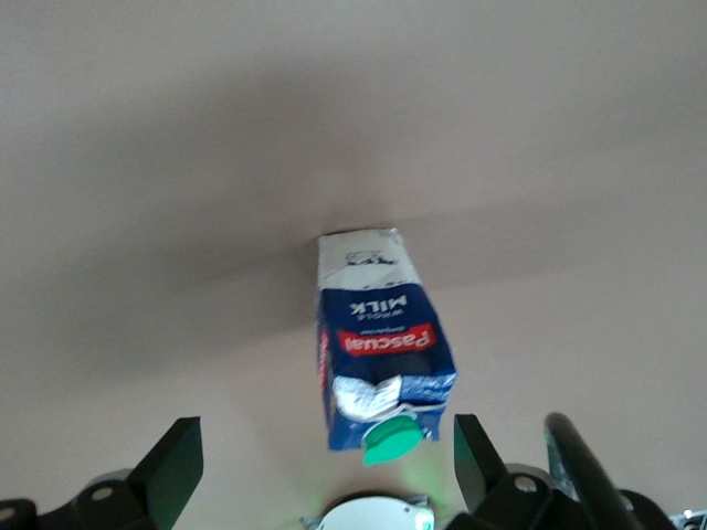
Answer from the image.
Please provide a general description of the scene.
A blue and white carton with a red label and a green cap appears upside down against a plain, pale surface. Soft shadows spread across the surface around it. Dark mechanical parts and a white rounded object are visible along the lower edge of the view.
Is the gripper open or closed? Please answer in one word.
Open
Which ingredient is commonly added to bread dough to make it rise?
Yeast
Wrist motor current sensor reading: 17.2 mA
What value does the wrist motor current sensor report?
17.2 mA
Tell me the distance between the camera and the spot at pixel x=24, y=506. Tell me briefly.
9.8 centimeters or so.
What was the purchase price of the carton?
The price of the carton cannot be determined from the photo.
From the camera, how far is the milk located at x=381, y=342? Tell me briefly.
Close to 24.5 centimeters.
